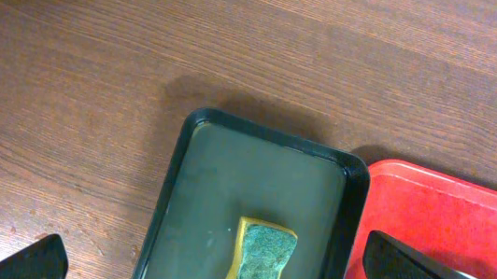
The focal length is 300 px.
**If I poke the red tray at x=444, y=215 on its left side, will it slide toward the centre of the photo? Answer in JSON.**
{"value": "no"}

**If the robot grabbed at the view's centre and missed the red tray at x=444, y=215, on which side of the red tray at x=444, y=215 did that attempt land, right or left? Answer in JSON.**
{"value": "left"}

